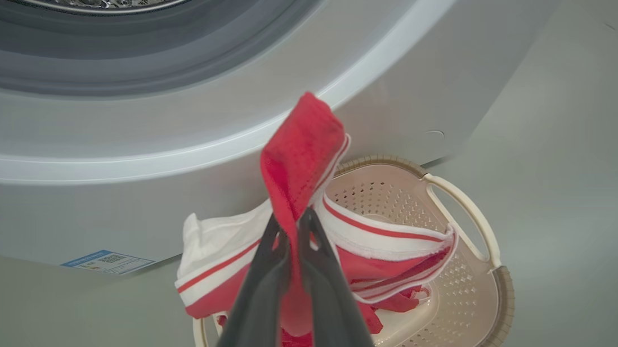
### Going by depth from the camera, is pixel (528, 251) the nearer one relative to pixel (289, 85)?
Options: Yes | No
No

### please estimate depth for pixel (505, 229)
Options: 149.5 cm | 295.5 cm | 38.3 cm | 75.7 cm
38.3 cm

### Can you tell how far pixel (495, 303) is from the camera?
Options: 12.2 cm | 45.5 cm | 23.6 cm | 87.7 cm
23.6 cm

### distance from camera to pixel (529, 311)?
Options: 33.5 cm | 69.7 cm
33.5 cm

